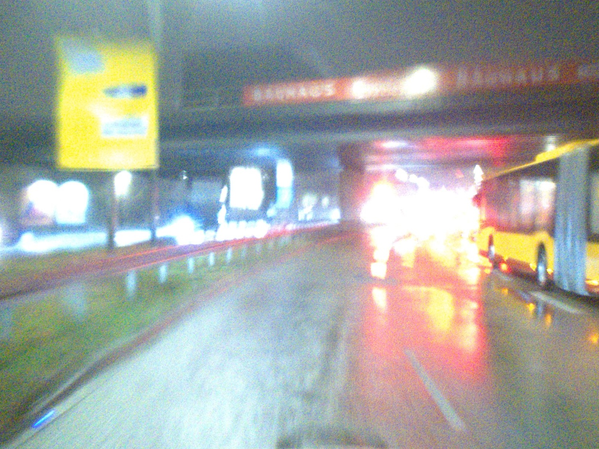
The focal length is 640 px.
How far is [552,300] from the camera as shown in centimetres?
1273

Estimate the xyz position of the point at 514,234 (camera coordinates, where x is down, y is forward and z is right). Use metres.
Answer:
(0.25, 16.96, 5.71)

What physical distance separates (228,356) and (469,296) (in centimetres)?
714

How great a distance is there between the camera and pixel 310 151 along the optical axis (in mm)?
29368

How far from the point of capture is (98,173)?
15482mm

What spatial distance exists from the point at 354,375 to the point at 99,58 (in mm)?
11644

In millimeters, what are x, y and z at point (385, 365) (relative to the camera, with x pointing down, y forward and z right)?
(1442, 6897, 920)

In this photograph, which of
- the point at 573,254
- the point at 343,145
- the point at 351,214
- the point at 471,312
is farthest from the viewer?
the point at 351,214

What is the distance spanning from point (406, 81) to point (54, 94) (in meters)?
18.7

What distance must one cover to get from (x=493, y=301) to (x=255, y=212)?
59.9 ft

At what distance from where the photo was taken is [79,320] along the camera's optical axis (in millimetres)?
8401

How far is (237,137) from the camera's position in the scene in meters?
36.1

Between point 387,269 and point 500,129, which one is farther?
point 500,129

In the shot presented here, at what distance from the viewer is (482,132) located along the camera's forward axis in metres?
31.0

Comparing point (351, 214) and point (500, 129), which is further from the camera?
point (351, 214)

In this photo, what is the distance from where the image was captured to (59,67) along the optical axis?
15.4 m

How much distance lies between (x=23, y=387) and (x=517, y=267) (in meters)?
13.5

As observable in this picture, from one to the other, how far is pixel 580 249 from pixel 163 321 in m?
7.81

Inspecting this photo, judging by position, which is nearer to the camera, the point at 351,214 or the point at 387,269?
the point at 387,269

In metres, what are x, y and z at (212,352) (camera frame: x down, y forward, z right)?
(1.40, 7.39, -1.00)

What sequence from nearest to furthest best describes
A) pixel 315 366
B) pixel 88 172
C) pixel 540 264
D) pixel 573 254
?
pixel 315 366, pixel 573 254, pixel 540 264, pixel 88 172

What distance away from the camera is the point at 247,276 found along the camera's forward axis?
15.3 meters

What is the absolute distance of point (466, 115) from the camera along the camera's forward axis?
31.3 metres
